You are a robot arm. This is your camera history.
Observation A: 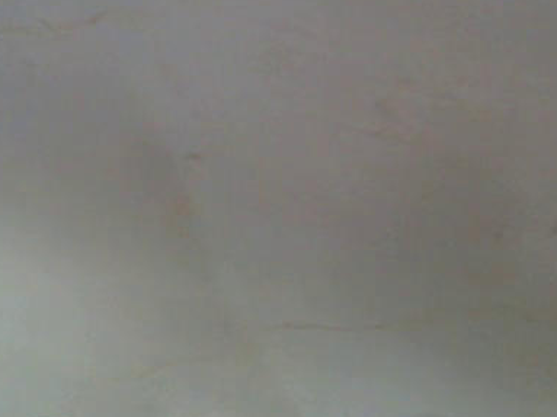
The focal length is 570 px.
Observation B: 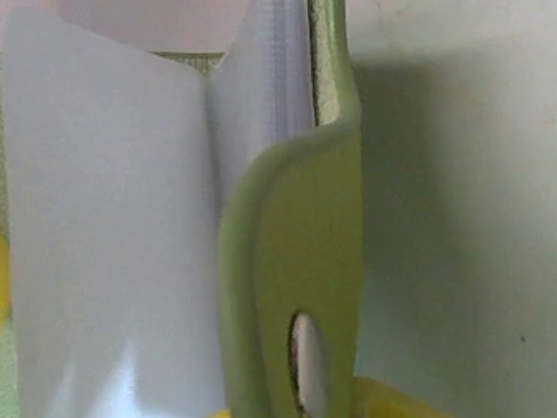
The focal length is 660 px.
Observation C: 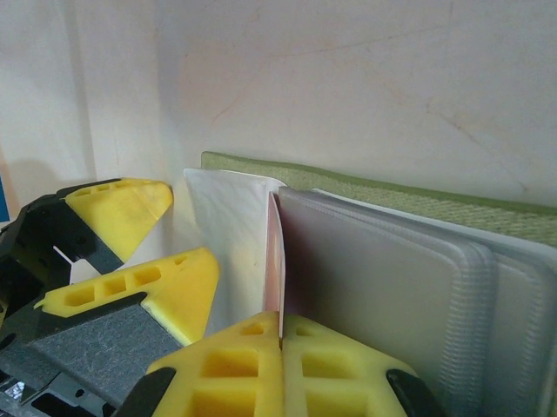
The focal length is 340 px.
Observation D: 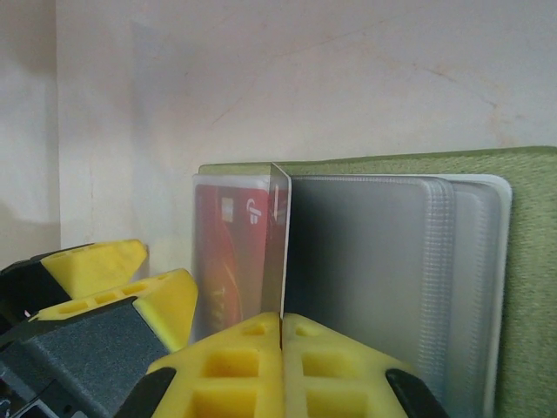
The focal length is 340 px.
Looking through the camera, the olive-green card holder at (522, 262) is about 0.075 m away.
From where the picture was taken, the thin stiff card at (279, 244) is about 0.119 m away.
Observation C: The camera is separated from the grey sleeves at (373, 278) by 0.085 m.
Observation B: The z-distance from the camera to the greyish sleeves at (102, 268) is 0.117 m.
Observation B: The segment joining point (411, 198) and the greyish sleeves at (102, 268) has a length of 0.056 m.
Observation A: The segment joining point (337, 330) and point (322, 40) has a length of 0.066 m.
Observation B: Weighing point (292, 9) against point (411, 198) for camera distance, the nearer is point (292, 9).
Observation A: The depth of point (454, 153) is 0.123 m.
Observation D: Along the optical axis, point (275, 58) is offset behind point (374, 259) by 0.045 m.
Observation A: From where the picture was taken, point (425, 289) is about 0.125 m away.
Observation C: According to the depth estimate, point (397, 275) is 0.079 m from the camera.
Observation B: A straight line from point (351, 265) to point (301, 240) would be 0.016 m long.
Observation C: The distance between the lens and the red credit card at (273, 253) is 0.126 m.
